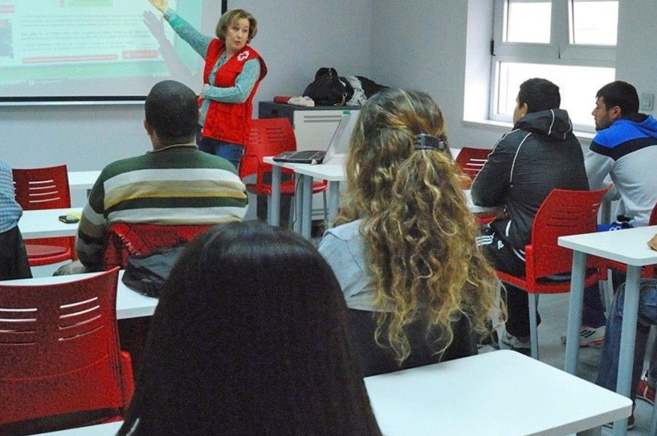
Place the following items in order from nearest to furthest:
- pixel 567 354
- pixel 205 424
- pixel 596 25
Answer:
1. pixel 205 424
2. pixel 567 354
3. pixel 596 25

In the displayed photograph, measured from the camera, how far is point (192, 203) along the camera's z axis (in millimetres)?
2847

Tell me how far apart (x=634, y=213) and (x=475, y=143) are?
2.53m

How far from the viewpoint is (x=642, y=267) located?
359cm

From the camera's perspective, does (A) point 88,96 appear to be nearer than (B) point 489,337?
No

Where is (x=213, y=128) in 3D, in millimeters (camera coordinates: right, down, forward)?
(-696, -545, 5812)

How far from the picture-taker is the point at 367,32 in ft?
25.2

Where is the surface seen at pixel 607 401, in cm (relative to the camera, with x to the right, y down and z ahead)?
(54, 36, 183)

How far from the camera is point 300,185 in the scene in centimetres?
548

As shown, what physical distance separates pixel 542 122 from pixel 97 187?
1972 mm

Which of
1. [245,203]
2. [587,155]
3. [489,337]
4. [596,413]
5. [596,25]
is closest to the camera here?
[596,413]

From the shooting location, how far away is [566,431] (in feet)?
5.66

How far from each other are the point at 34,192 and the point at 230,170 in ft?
5.29

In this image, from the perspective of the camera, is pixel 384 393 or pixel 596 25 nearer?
pixel 384 393

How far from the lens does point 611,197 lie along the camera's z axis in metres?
4.90

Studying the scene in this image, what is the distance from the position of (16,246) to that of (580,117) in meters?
4.34

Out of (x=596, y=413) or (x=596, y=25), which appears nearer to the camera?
(x=596, y=413)

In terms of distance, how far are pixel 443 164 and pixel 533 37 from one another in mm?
4791

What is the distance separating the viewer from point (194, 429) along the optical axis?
832 millimetres

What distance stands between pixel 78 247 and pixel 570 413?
171 centimetres

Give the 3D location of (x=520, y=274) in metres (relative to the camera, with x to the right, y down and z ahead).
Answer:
(0.82, 0.24, 4.06)

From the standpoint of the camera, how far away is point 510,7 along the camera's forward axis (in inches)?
265

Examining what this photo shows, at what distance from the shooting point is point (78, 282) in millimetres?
2269
